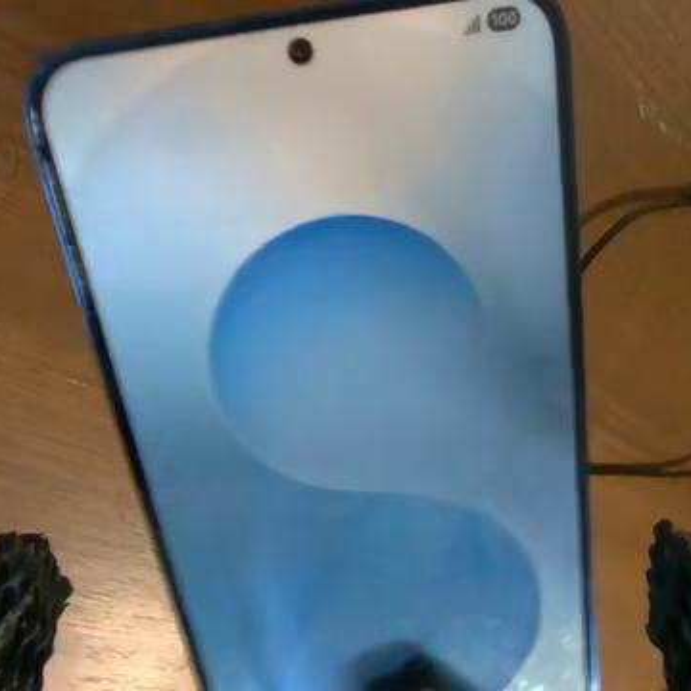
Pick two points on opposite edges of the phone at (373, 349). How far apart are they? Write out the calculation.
Actual span ≈ 7.7 cm
Edge pixels: (101, 363), (580, 339)
Span in the image = sqrt((580 - 101)^2 + (363 - 339)^2) = 480 px
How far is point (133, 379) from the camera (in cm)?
9.5
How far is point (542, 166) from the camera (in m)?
0.09
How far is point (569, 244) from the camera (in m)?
0.10
